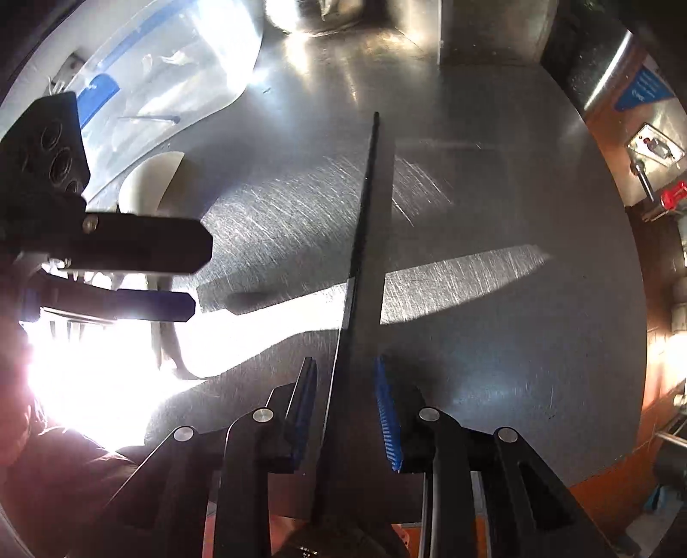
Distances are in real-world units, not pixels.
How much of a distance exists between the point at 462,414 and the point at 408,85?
0.932ft

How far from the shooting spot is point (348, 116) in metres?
0.189

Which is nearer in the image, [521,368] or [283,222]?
[521,368]

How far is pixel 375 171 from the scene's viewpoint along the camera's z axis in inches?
6.96

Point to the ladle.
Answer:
(150,180)

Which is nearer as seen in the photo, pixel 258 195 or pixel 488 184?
pixel 488 184

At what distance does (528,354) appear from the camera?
0.463 feet

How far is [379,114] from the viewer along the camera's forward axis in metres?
0.184

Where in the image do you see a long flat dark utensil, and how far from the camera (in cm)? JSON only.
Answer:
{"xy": [364, 240], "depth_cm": 17.2}

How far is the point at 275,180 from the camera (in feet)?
0.631

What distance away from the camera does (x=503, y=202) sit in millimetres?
156

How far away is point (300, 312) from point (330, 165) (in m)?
0.114

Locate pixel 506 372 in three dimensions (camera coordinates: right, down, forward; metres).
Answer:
(0.106, 0.046, 0.143)

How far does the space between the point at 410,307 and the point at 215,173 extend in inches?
8.25

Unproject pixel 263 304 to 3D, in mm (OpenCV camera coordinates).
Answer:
(-55, 2, 180)

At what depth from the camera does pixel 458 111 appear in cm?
17.1

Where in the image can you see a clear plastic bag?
[171, 78]

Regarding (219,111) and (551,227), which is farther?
(219,111)

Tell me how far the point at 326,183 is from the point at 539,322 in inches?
7.16

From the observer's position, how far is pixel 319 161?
0.186 meters
